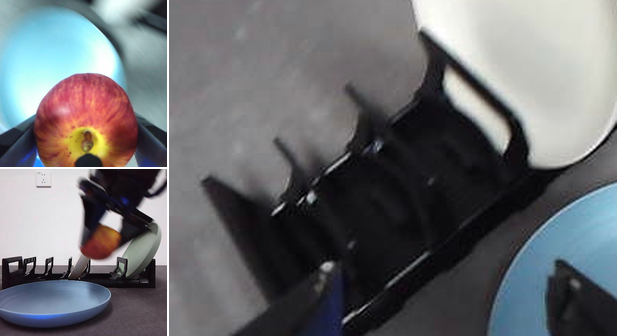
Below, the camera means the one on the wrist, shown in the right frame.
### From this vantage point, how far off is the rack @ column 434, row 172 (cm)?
48.5 cm.

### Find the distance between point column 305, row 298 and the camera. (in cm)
11.7 cm.

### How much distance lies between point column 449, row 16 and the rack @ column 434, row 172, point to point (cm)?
10.8 cm.

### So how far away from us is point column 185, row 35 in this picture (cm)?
68.2 cm.

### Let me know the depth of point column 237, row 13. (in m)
0.675 m.

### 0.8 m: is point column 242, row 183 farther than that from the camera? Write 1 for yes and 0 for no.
0

